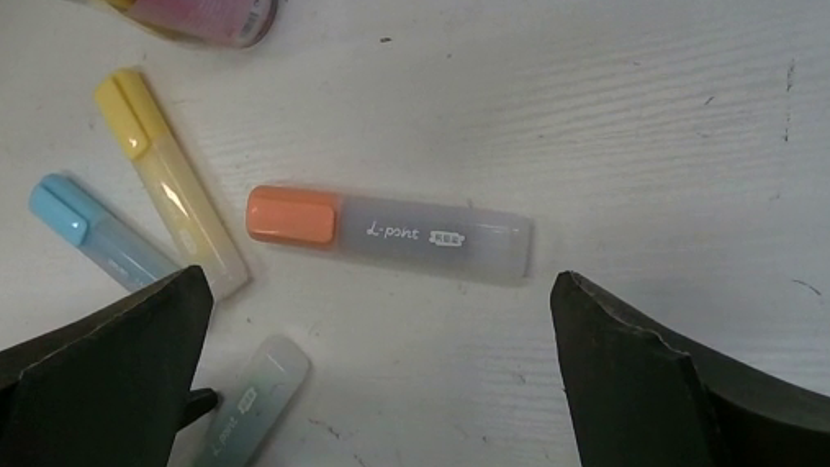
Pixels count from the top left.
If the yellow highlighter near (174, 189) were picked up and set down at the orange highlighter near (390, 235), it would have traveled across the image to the right.
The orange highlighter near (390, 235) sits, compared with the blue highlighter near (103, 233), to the right in the photo.
